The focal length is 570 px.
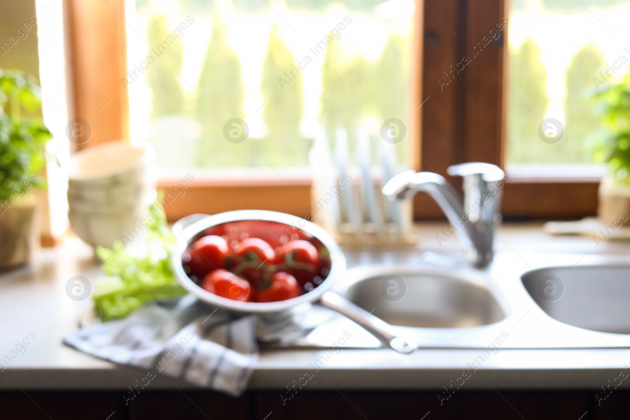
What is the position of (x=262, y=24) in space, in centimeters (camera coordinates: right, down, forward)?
(-12, -43, 133)

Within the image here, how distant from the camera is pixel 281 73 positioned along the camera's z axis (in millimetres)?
1347

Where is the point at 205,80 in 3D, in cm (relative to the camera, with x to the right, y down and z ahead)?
(-26, -31, 136)

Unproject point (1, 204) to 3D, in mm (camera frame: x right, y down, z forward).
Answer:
(-579, -9, 1049)

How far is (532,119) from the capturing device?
1.37 metres

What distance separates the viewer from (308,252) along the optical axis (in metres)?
0.89

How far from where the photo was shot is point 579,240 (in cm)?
123

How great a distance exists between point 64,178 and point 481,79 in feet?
3.21

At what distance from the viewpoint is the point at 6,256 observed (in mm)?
1067

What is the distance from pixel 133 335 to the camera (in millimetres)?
777

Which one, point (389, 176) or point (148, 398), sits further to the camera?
point (389, 176)

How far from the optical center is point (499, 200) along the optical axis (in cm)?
132

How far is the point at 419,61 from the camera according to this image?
52.2 inches

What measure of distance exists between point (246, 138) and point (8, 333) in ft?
2.39

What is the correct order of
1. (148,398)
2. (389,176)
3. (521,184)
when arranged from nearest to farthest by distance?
1. (148,398)
2. (389,176)
3. (521,184)

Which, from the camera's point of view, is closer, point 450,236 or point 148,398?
point 148,398

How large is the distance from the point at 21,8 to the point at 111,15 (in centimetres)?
20

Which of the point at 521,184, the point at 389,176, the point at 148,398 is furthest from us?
the point at 521,184

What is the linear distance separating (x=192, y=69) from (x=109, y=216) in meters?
0.46

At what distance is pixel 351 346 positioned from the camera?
75 cm

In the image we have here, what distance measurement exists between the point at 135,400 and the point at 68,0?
0.97 meters

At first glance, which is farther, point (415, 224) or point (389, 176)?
point (415, 224)

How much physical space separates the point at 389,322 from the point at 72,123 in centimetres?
85
